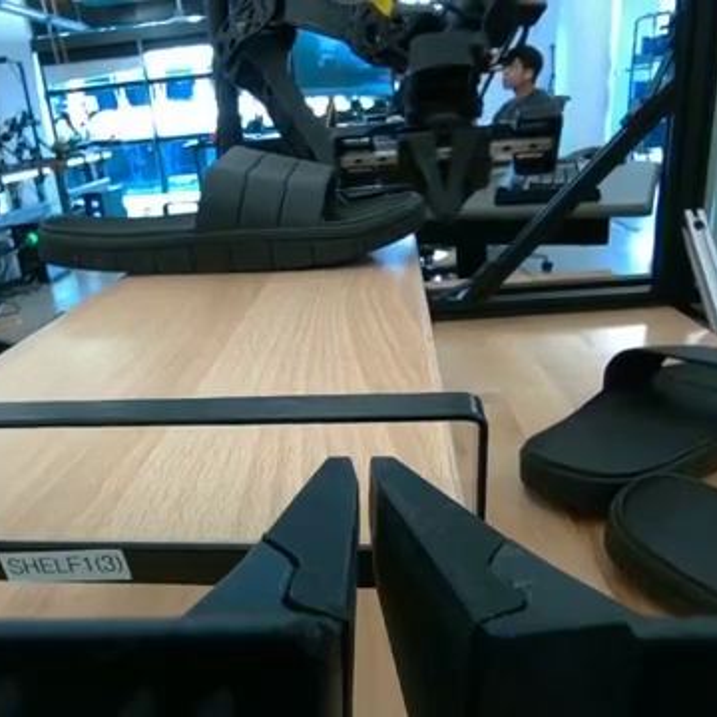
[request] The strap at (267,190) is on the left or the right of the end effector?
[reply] left
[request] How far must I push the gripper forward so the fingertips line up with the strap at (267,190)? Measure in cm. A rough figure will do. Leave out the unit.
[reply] 33
